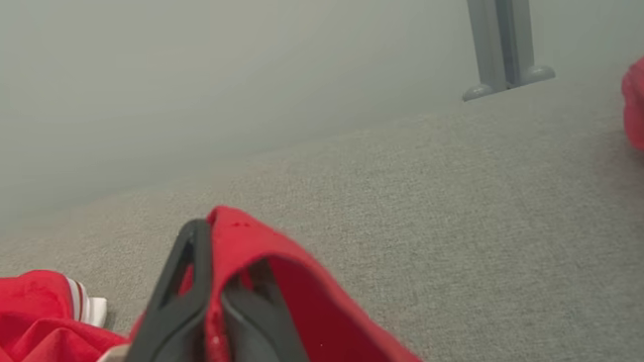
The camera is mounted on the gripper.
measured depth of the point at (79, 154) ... 30.7 inches
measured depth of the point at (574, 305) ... 9.2 inches
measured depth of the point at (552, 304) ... 9.3 inches
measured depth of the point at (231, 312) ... 3.0 inches
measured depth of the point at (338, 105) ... 29.1 inches
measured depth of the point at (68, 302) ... 10.3 inches
